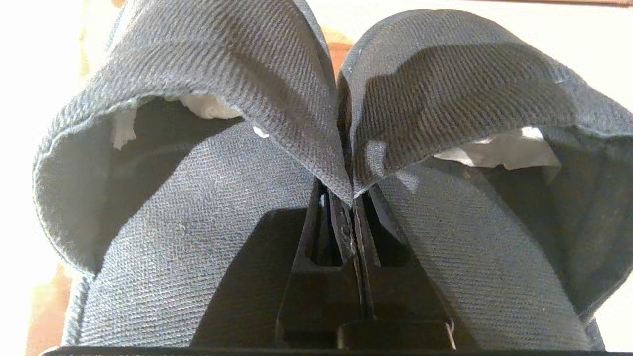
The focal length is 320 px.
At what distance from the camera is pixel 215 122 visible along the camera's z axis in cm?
14.9

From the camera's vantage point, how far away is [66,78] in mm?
327

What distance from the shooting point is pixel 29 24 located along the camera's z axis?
0.324 meters

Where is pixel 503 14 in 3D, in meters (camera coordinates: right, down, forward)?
(0.172, -0.152, 0.290)

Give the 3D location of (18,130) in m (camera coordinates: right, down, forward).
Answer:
(-0.321, -0.051, 0.338)

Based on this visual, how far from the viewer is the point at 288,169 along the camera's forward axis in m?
0.135

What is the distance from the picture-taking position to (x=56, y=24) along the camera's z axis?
0.322 metres

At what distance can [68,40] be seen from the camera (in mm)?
323

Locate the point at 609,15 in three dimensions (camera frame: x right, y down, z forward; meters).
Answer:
(0.267, -0.149, 0.288)

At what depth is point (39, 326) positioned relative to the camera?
364 mm

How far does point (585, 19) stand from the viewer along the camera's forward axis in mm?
290

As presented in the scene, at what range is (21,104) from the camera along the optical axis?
0.335 m
